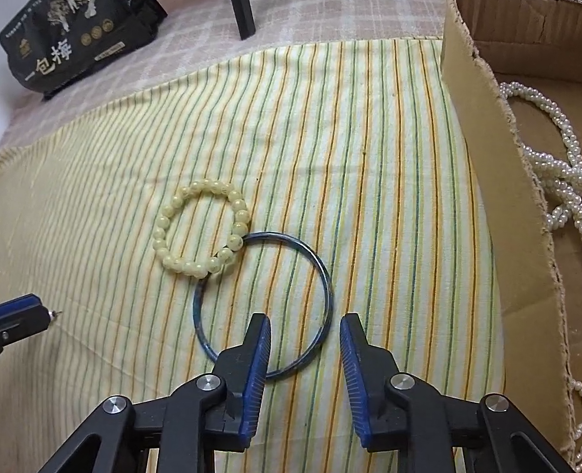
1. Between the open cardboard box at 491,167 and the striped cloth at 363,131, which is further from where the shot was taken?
The striped cloth.
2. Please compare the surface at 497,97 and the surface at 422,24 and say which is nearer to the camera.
The surface at 497,97.
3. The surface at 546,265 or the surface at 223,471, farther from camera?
The surface at 223,471.
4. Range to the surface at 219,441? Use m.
0.064 m.
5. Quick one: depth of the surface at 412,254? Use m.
0.134 m.
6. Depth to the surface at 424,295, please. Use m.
0.126 m.
